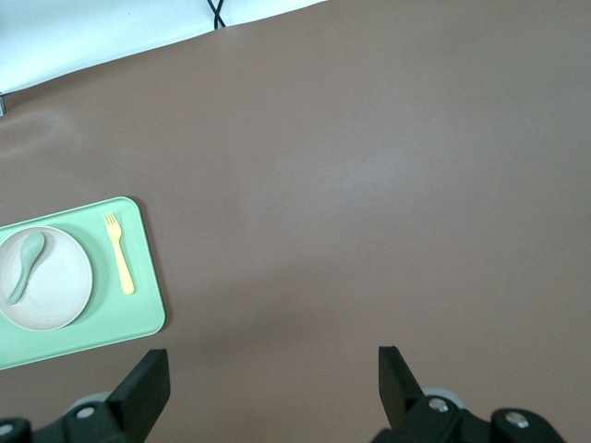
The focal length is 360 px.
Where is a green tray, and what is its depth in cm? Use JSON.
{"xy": [114, 317], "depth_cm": 67.4}
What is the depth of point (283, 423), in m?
0.664
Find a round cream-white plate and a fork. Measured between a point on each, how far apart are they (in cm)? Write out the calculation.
Round cream-white plate: pixel (56, 295), depth ≈ 67.7 cm
Fork: pixel (114, 228), depth ≈ 67.0 cm
Offset across the image ≈ 17.2 cm
Depth offset = 67.7 - 67.0 = 0.7 cm
Total distance = √(offset across the image² + depth offset²) = √(17.2² + 0.7²) = 17.2 cm
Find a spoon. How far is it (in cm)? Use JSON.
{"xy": [33, 244], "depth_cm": 66.8}
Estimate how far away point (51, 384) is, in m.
0.688
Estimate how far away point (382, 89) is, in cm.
64.3
